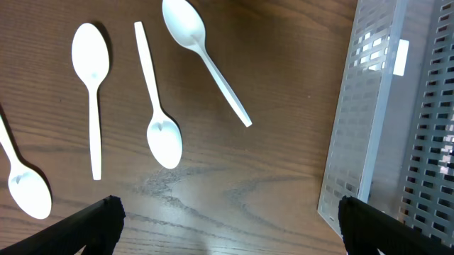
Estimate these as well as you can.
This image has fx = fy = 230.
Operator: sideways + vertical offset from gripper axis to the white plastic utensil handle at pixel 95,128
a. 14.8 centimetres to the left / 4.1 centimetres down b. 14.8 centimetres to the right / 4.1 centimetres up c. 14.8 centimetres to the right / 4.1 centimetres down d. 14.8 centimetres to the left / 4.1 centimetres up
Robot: a
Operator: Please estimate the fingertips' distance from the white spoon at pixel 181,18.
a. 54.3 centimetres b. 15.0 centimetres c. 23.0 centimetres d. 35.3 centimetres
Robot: c
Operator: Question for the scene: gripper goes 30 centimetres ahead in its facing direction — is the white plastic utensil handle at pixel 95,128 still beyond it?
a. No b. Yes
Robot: a
